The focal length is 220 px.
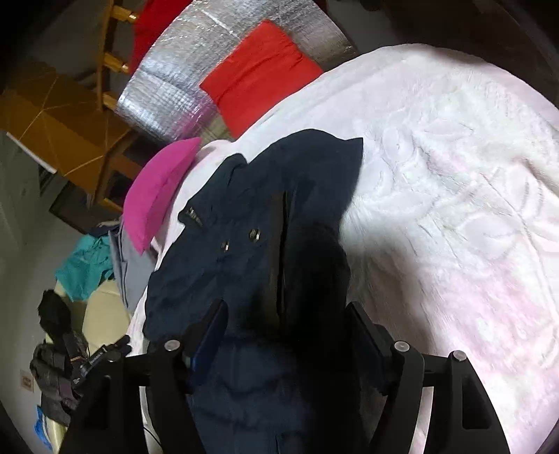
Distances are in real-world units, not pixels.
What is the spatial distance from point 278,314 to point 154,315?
0.292 meters

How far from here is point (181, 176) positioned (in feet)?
1.969

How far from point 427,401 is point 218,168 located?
43.3 centimetres

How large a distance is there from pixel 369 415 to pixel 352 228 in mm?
157

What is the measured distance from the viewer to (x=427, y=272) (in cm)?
12.7

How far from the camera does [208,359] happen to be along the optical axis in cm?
8.0

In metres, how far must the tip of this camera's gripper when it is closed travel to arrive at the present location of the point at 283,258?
0.041

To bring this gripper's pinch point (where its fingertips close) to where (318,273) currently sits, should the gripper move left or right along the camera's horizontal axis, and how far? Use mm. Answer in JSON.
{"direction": "right", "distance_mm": 23}

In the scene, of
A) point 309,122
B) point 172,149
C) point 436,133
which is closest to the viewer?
point 436,133

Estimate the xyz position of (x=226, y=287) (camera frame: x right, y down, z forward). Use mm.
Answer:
(-54, 41, 197)

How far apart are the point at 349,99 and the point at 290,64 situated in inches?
16.20

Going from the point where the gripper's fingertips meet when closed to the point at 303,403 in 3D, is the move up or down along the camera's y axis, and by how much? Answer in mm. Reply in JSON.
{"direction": "down", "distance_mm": 78}

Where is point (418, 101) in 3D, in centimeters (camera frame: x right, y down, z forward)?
(17.4, -18.5, 19.2)

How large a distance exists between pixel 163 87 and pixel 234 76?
38.5 cm

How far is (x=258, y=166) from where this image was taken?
0.981 ft

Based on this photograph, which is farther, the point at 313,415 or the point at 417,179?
the point at 417,179

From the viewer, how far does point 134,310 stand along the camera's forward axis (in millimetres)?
686

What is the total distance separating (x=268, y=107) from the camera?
0.586 m

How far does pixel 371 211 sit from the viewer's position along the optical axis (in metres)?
0.184

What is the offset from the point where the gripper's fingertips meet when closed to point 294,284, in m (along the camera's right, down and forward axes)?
(0.006, -0.008, 0.021)

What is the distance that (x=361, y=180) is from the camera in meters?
0.206

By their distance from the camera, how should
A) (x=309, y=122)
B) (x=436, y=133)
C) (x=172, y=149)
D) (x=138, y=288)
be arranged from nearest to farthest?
(x=436, y=133) → (x=309, y=122) → (x=172, y=149) → (x=138, y=288)

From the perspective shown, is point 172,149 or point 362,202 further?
point 172,149

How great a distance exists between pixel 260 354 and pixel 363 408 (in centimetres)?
9.7

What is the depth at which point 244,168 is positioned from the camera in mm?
337

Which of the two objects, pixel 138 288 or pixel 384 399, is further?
pixel 138 288

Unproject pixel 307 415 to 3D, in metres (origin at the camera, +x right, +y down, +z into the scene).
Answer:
(0.016, 0.122, 0.117)
